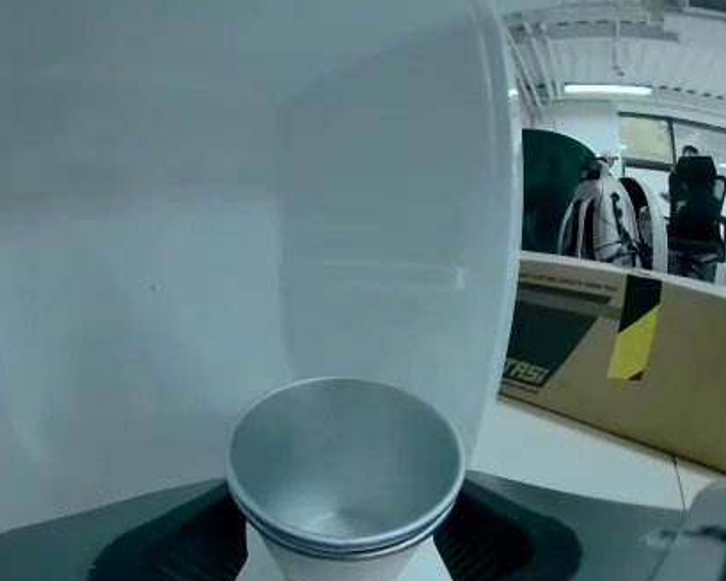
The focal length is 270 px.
**Question:** Camera-wise, the point at <386, 405> or the point at <533, 221>, which is closer? Reply in plain English.
**Answer:** Of the point at <386, 405> and the point at <533, 221>, the camera is closer to the point at <386, 405>.

**Question:** Is the silvery paper cup at <347, 480> nearer to the camera than the point at <520, 469>, or the other way round? Reply in plain English.
**Answer:** When the point at <520, 469> and the silvery paper cup at <347, 480> are compared by distance to the camera, the closer is the silvery paper cup at <347, 480>.

**Question:** Pick the farther one: the point at <363, 457> or the point at <544, 338>. Reply in plain English.
**Answer:** Of the point at <363, 457> and the point at <544, 338>, the camera is farther from the point at <544, 338>.

